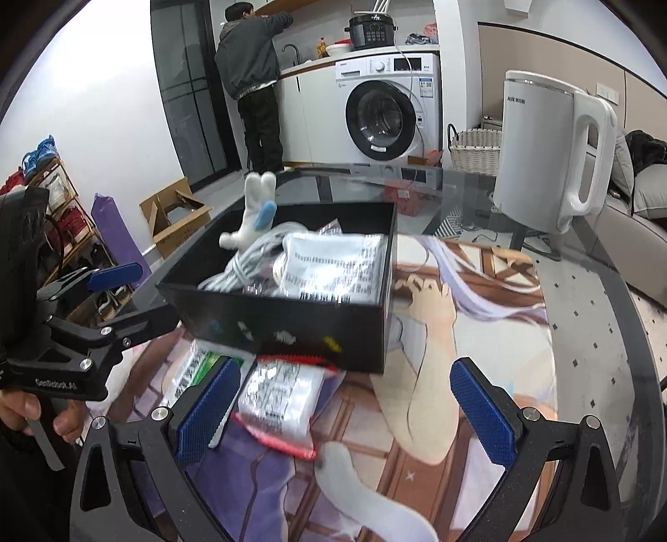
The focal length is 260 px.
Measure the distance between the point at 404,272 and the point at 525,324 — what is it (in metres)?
0.128

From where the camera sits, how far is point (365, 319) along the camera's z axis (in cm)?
13.3

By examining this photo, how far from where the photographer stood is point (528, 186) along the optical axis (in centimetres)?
26.8

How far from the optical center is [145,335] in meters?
0.108

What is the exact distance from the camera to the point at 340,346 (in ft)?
0.511

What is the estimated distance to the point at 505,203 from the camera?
0.318 metres

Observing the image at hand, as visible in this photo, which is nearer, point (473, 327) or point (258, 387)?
point (258, 387)

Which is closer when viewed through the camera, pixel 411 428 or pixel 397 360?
pixel 411 428

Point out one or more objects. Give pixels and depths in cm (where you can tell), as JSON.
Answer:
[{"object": "white electric kettle", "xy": [542, 145], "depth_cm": 21.5}, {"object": "glass table", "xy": [604, 333]}, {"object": "red-edged white packet", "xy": [283, 400], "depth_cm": 14.1}]

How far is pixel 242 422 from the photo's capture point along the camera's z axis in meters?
0.143

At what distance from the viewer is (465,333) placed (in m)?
0.187

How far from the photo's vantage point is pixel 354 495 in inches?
4.46

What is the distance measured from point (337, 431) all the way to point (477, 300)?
0.161 metres

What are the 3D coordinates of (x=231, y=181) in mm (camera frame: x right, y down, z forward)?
(-1081, -1017, 2100)

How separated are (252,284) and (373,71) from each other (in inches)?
55.46

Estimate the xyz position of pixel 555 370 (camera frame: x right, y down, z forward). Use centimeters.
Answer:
(16.6, 6.5, 14.5)

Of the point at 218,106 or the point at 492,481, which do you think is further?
the point at 218,106

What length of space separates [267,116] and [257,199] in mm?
1856
